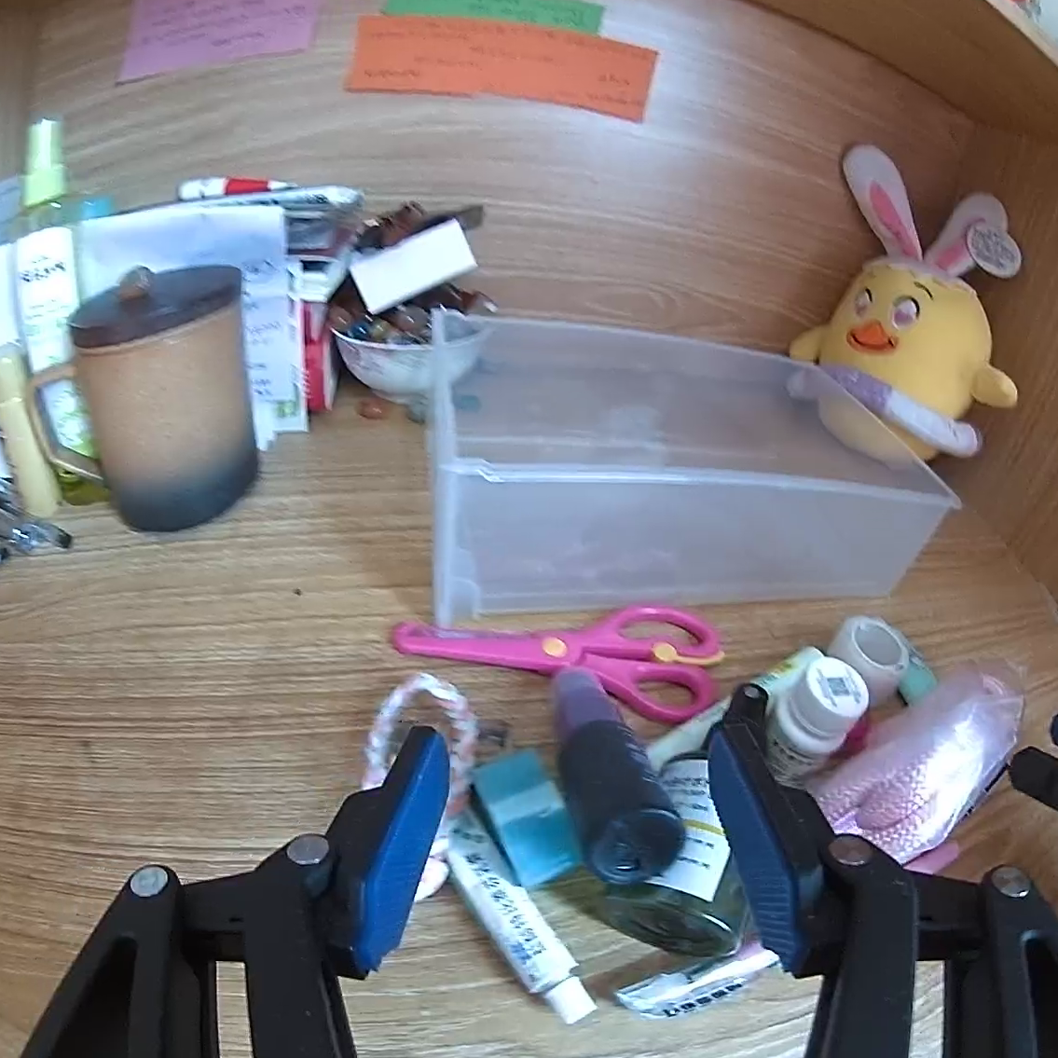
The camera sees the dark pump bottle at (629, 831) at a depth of five inches.
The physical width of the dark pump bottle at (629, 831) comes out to one inch.
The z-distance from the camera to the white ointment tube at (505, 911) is five inches.
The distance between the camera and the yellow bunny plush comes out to fourteen inches.
